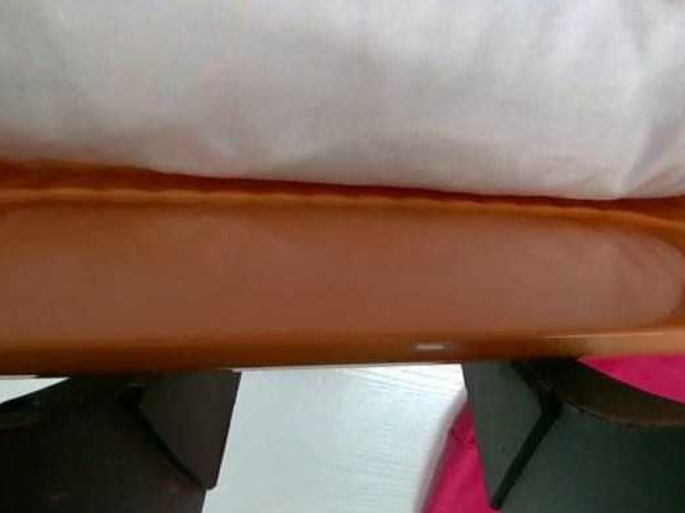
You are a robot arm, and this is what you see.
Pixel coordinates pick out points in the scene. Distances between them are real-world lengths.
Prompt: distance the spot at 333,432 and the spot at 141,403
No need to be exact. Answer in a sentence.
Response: As the crow flies, the spot at 333,432 to the spot at 141,403 is 20 centimetres.

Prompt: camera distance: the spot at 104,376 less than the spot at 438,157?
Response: yes

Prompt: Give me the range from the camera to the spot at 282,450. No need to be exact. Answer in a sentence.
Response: The range from the camera to the spot at 282,450 is 27 centimetres.

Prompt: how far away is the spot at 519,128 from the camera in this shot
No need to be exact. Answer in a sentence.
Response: From the viewpoint of this photo, the spot at 519,128 is 15 centimetres away.

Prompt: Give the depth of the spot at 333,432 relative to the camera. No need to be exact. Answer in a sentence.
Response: The distance from the camera to the spot at 333,432 comes out to 27 centimetres.

